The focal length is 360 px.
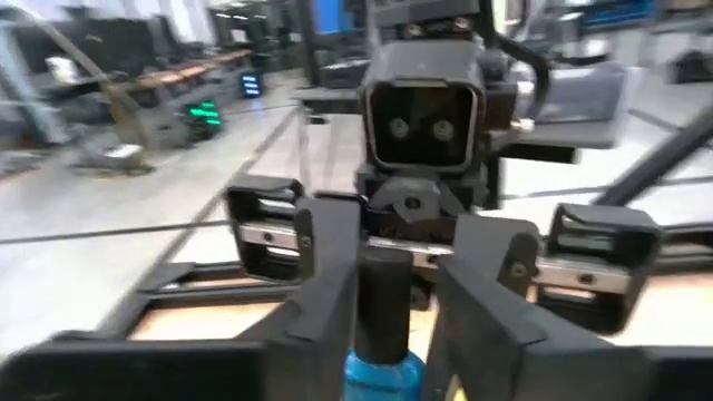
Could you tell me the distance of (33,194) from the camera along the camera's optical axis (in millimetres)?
3552

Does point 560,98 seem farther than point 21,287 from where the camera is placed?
No

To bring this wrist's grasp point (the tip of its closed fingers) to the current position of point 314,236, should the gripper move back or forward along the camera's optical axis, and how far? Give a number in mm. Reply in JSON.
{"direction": "forward", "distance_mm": 36}

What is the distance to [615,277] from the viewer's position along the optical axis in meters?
0.14

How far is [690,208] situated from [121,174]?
179.79 inches

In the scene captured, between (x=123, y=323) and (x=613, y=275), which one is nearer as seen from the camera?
(x=613, y=275)

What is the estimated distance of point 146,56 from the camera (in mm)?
4116

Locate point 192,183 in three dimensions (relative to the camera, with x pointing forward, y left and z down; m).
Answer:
(3.190, 1.485, -0.186)

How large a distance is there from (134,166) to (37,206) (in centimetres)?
85.8

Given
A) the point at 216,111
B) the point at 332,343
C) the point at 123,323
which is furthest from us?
the point at 216,111

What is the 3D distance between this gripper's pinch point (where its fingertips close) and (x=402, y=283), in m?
0.007

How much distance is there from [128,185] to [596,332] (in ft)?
12.97

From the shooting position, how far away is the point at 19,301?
6.611ft

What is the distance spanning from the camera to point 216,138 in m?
4.30

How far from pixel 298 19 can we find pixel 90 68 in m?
3.72

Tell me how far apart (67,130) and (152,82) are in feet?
3.19

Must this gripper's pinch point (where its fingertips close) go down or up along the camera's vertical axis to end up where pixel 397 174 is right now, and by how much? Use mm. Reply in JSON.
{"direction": "up", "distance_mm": 33}

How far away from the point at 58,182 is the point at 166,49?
1995 millimetres

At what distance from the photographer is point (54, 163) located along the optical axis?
172.20 inches

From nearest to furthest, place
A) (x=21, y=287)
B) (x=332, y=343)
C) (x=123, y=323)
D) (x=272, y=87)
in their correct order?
(x=332, y=343) < (x=123, y=323) < (x=21, y=287) < (x=272, y=87)

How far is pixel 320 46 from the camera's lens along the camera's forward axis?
839mm

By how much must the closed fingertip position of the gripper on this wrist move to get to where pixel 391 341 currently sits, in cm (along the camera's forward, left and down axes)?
(0.5, 0.0, 2.5)

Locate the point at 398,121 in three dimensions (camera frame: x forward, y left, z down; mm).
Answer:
(152, -16, -35)

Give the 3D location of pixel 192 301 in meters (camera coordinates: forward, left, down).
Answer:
(0.477, 0.222, 0.129)

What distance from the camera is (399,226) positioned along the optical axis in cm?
16.2

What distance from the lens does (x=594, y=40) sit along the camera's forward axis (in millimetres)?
4148
